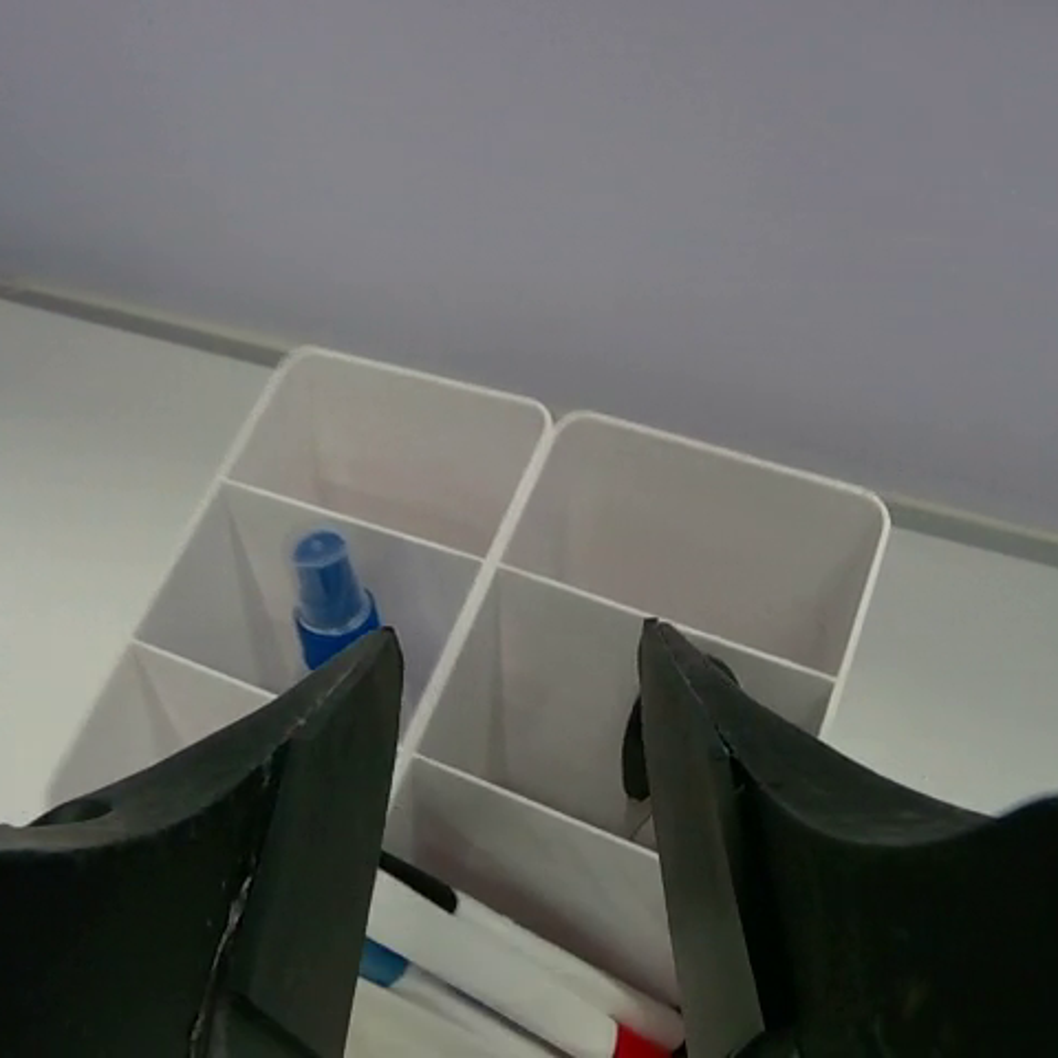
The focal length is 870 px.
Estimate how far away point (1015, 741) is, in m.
0.328
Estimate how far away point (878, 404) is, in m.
0.415
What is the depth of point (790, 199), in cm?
37.3
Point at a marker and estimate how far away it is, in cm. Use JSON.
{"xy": [452, 948], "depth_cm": 20.6}
